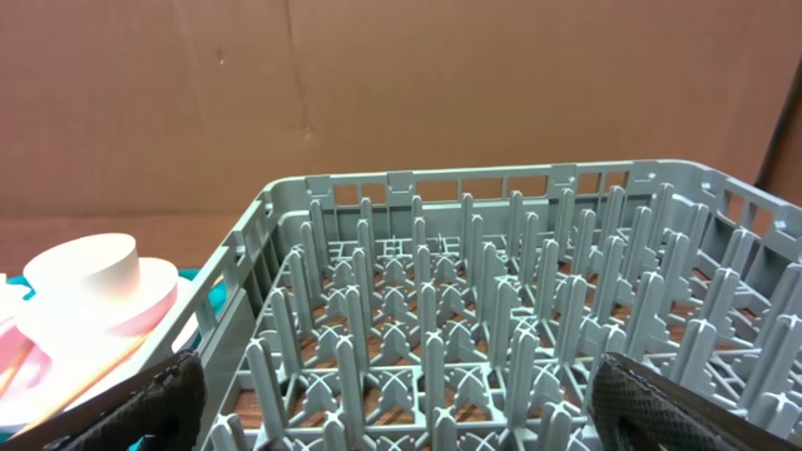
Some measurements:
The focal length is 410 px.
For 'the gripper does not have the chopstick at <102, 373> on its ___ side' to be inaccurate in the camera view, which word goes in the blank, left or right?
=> Left
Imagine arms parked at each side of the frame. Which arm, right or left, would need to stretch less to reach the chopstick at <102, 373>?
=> Left
